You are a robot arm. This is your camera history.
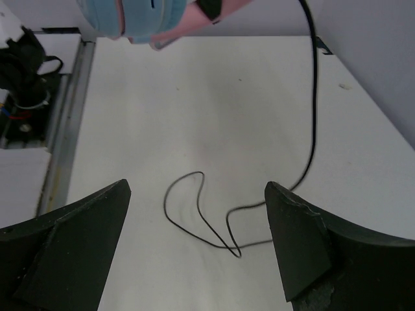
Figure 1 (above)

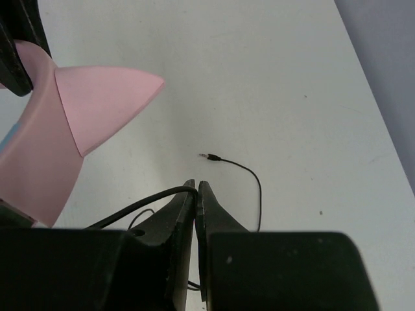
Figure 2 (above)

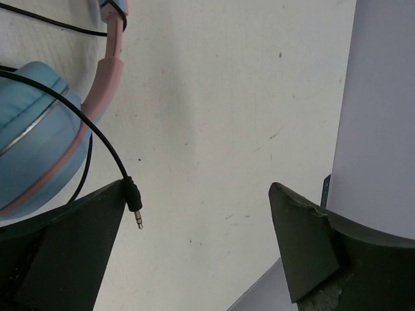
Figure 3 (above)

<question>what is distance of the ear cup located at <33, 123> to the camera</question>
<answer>11.3 centimeters</answer>
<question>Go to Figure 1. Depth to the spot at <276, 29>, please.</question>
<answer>82.2 centimeters</answer>
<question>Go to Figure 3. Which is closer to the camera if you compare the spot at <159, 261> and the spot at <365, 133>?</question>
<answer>the spot at <159, 261></answer>
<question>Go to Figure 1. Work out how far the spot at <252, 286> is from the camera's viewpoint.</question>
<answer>35.6 centimeters</answer>
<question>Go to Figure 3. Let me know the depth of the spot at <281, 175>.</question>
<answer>42.3 centimeters</answer>
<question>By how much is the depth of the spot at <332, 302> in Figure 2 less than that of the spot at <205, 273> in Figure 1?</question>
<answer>33.4 centimeters</answer>
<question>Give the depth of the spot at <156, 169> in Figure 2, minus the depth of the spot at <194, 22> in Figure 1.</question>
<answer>6.7 centimeters</answer>
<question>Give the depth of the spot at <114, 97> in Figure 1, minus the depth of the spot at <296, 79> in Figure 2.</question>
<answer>11.1 centimeters</answer>
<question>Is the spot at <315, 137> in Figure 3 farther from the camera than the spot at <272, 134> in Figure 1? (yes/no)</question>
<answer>no</answer>
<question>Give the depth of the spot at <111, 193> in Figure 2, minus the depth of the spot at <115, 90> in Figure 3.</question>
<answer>17.0 centimeters</answer>
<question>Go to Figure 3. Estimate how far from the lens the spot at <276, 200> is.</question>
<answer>13.7 centimeters</answer>
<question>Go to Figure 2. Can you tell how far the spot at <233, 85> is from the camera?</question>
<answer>42.3 centimeters</answer>
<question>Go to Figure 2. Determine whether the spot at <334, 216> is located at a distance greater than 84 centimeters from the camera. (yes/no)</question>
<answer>no</answer>
